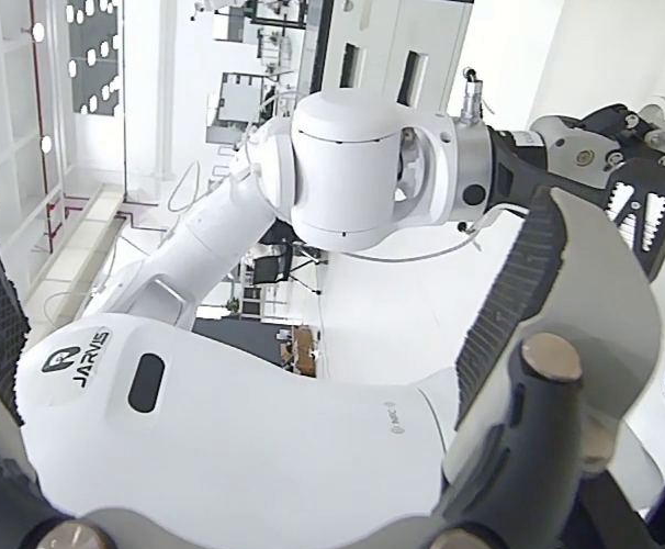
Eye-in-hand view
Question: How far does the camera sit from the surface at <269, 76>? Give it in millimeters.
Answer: 5802 millimeters

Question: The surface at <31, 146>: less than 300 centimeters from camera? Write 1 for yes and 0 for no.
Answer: 0

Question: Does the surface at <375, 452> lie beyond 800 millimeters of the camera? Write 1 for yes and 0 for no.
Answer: 0

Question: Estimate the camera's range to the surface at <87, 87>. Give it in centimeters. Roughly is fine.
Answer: 605 centimeters

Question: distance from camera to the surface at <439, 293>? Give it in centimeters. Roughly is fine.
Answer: 287 centimeters

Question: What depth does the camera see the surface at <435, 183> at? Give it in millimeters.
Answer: 351 millimeters

